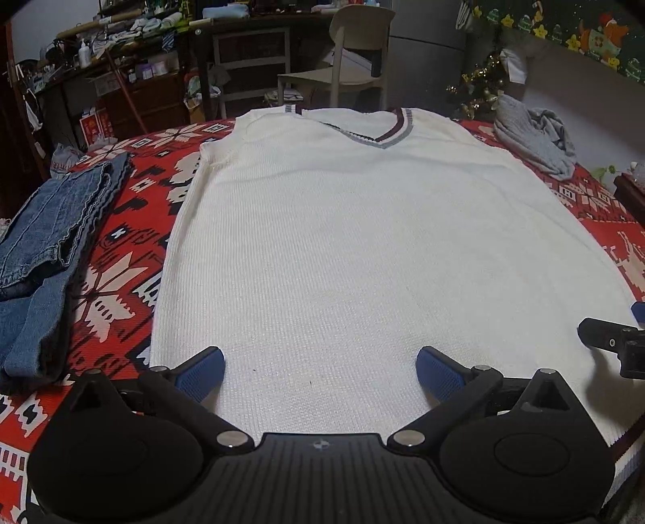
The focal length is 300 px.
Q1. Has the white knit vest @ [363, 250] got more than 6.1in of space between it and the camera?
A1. Yes.

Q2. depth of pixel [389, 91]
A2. Depth: 54.6in.

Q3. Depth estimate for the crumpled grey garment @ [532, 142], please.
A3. It's about 14.0in away.

